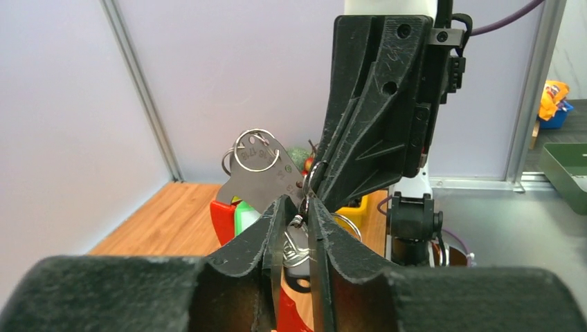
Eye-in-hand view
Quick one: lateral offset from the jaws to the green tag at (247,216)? left by 3 centimetres
